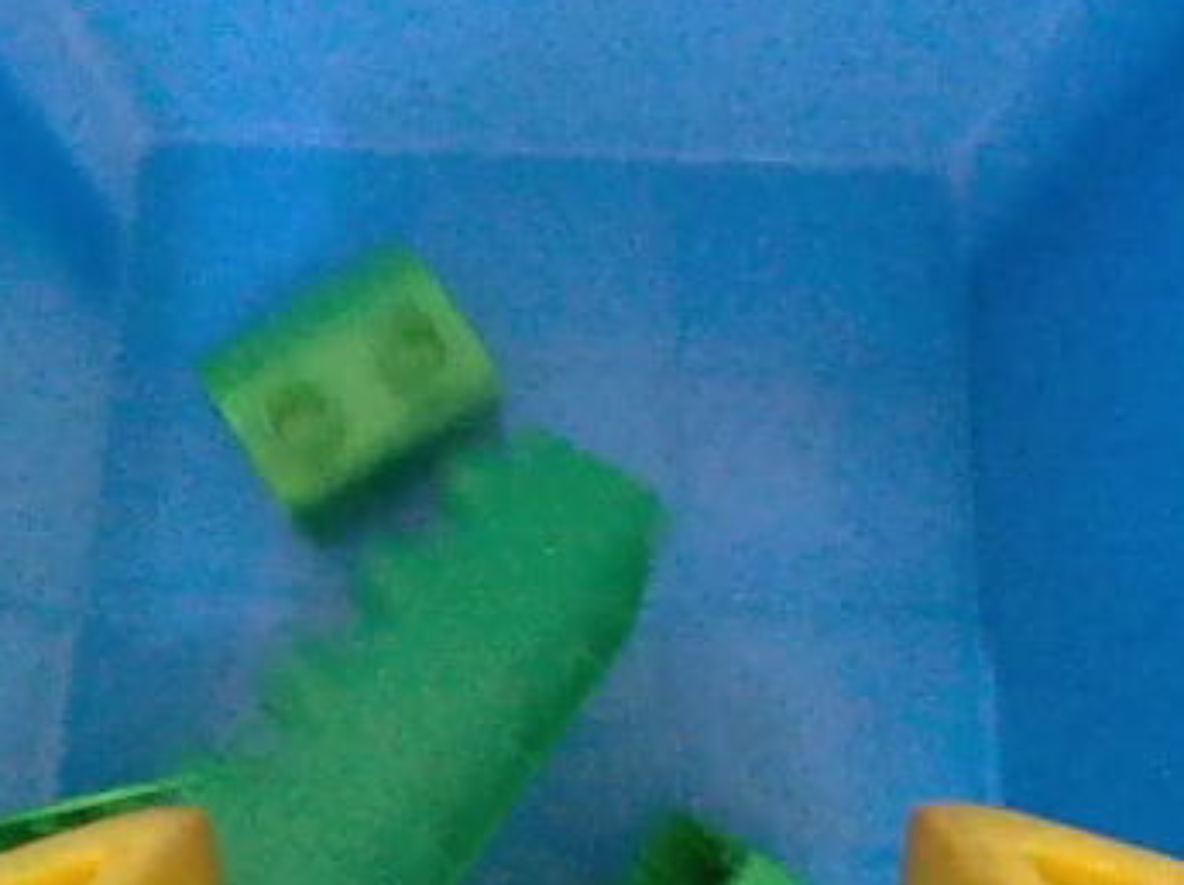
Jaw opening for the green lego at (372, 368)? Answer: 0.032 meters
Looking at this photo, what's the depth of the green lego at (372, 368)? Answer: Its depth is about 0.174 meters.
